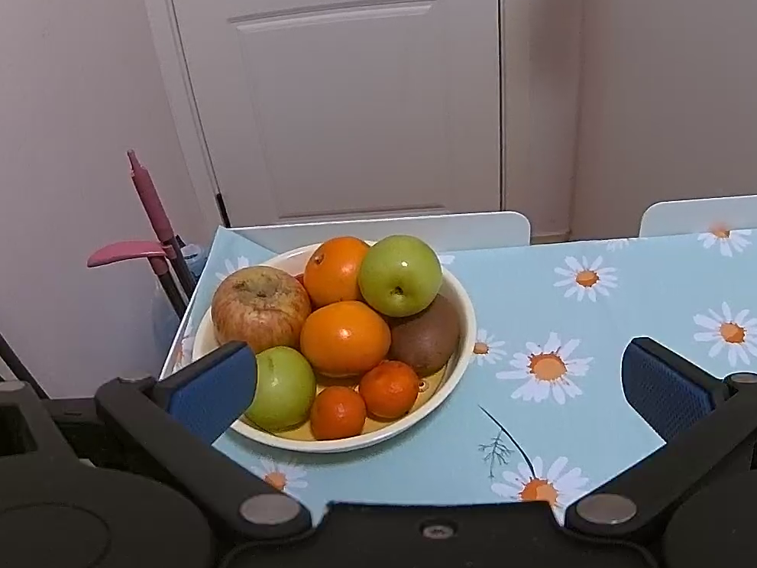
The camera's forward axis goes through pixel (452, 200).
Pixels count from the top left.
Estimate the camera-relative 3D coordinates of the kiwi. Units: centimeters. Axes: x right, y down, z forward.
(-1.1, 8.3, 37.5)
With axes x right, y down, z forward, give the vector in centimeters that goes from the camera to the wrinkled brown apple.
(-11.9, 6.2, 36.5)
